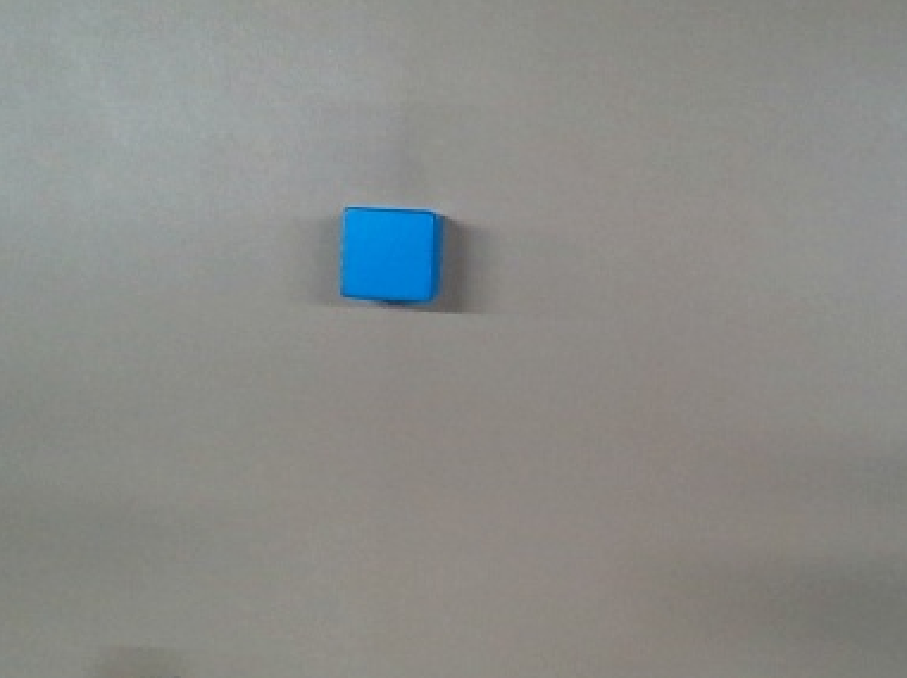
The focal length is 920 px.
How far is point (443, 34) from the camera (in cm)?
52.6
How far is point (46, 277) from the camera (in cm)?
55.7
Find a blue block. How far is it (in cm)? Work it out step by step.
Position in the image: (389, 262)
Opposite edges: (344, 252), (439, 256)
Size in pixels = sqrt((439 - 344)**2 + (256 - 252)**2) = 95 px
Physical size ~ 5.1 cm
Depth = focal length * physical size / size in pixels = 920 * 5.1 / 95 = 49.4 cm
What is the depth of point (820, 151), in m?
0.53
